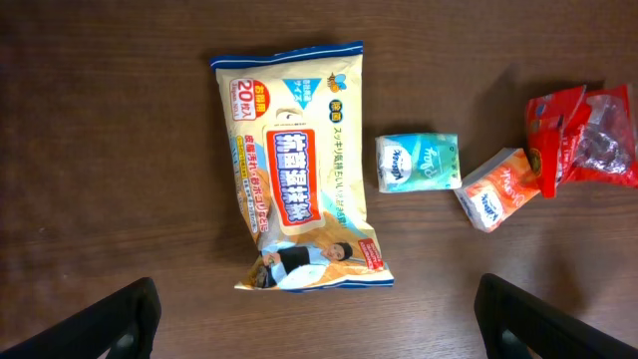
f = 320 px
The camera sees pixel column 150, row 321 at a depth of 9.0 centimetres.
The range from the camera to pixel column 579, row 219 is 35.3 centimetres.
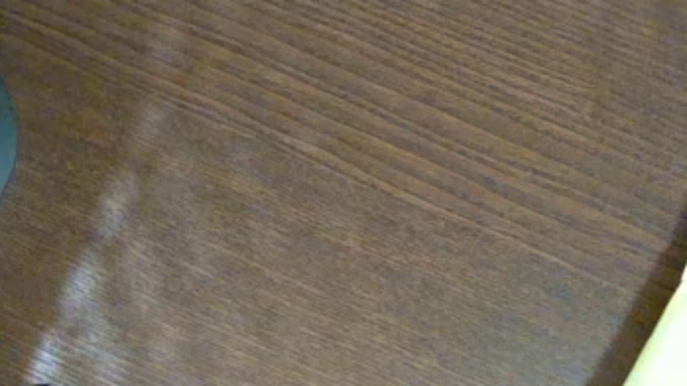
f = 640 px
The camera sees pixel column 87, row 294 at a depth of 26.1 centimetres.
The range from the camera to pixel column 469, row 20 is 22.2 centimetres.
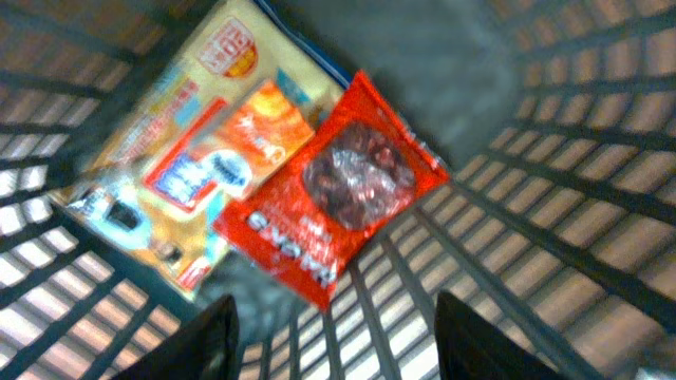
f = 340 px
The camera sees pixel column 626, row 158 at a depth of 17.1 centimetres.
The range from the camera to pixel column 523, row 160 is 23.0 centimetres.
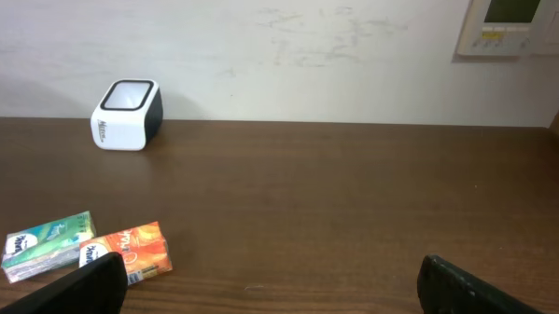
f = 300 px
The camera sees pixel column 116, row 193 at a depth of 40.2 centimetres.
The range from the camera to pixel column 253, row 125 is 61.2 centimetres.
